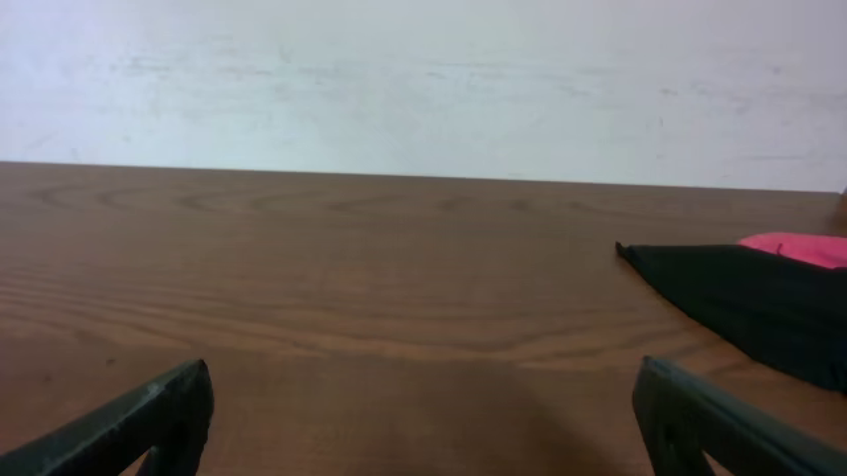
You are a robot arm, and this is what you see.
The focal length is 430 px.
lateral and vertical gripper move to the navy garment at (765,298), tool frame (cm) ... right 30, then down 13
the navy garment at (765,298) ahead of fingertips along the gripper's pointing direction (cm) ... 24
